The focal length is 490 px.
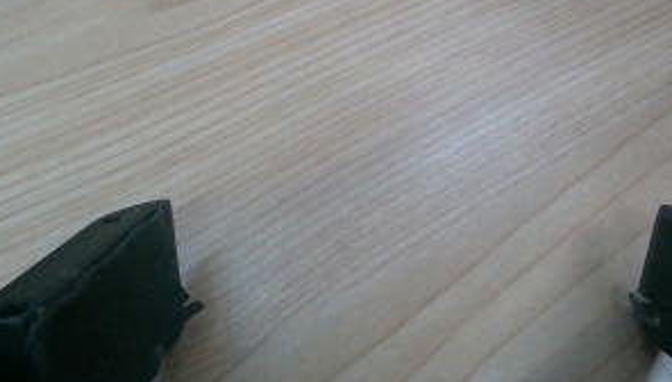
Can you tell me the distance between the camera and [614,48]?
12.3 centimetres

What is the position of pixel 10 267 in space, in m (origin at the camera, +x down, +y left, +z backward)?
(0.016, 0.066, -0.103)

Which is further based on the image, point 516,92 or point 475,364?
point 516,92

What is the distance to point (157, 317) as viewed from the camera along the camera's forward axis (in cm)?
7.9

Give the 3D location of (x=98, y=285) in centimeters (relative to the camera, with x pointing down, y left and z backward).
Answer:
(1.2, 3.1, -6.5)

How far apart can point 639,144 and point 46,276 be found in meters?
0.118

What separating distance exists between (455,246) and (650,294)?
0.036 meters

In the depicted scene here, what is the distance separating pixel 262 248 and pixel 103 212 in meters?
0.035

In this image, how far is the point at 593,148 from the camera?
0.360 ft

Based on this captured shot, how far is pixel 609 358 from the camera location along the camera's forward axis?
3.49 inches

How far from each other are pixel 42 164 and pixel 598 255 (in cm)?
12.2

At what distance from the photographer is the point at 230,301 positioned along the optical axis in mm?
97

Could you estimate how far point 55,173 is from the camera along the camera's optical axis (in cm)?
11.2

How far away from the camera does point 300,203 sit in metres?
0.106

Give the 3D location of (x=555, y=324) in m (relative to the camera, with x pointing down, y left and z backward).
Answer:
(0.026, -0.042, -0.092)

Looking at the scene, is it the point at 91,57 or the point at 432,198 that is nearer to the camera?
the point at 432,198

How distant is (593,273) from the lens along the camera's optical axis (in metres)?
0.096

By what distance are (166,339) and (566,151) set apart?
92 millimetres

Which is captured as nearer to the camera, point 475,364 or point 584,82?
point 475,364

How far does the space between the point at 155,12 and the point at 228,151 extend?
0.049 meters

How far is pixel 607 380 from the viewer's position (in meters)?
0.087
